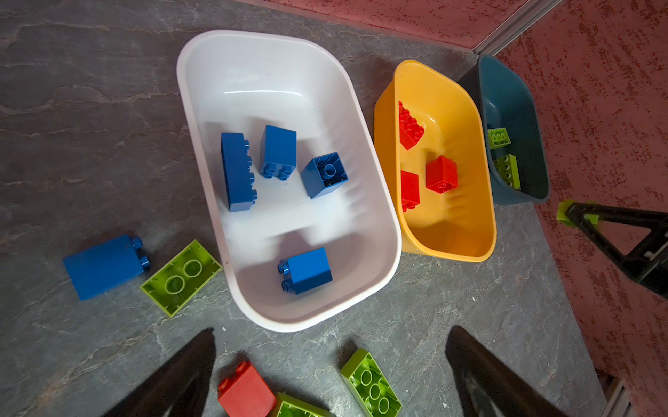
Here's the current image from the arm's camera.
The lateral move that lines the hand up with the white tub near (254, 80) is 8.1 cm left.
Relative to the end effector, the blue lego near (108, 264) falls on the left.
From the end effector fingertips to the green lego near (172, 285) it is 15.8 cm.
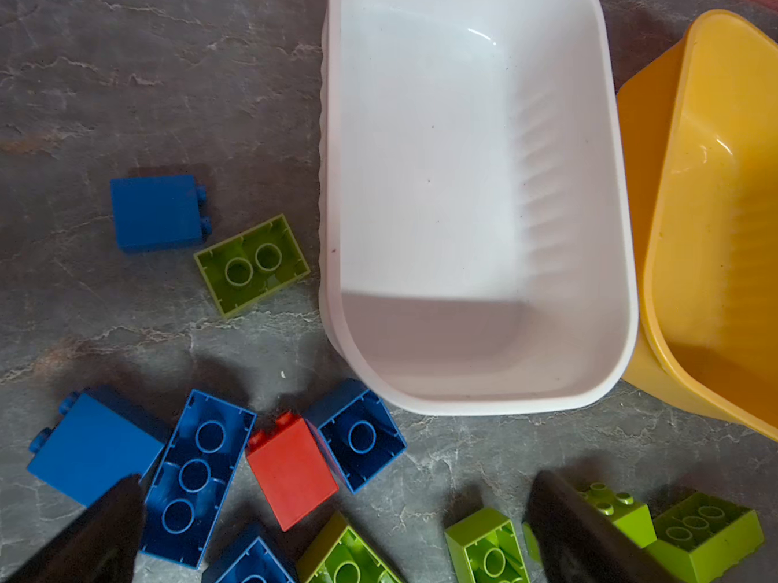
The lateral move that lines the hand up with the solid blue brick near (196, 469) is 6.2 cm left.
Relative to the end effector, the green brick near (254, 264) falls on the left.
